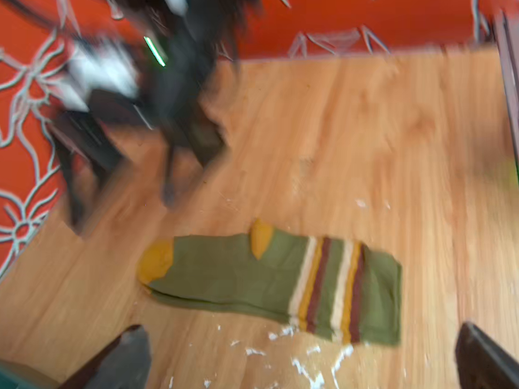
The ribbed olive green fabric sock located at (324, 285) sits 26.4cm from the gripper's fingertips.
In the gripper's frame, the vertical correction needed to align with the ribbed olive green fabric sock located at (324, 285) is 18.0cm down.
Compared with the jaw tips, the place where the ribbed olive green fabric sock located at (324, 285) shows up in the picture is higher.
